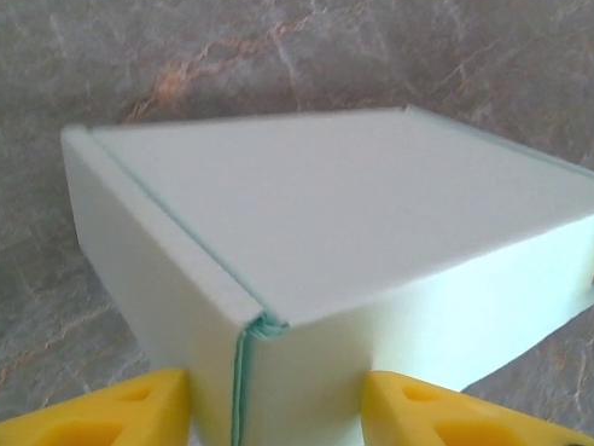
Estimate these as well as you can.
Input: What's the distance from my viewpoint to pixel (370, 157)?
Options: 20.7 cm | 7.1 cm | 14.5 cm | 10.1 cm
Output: 14.5 cm
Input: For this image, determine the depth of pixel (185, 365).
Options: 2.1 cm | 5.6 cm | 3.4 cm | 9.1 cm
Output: 9.1 cm
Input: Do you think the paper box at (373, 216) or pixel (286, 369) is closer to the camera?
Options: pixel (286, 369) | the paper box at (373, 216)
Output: pixel (286, 369)
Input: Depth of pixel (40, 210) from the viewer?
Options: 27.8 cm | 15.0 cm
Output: 15.0 cm
